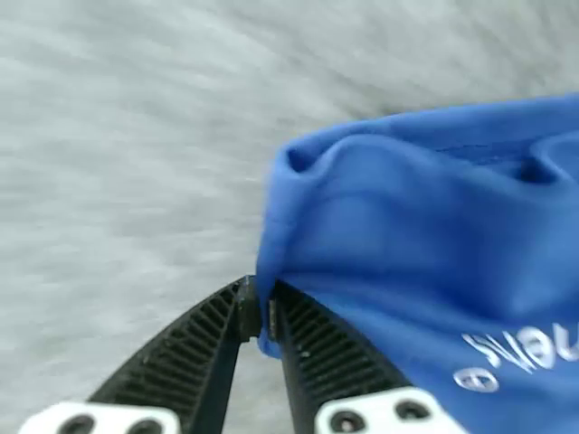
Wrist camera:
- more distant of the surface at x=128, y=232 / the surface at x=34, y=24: the surface at x=128, y=232
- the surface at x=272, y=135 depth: 14.5 centimeters
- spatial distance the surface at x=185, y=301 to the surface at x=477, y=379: 12.0 centimeters
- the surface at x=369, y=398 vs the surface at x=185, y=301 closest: the surface at x=369, y=398
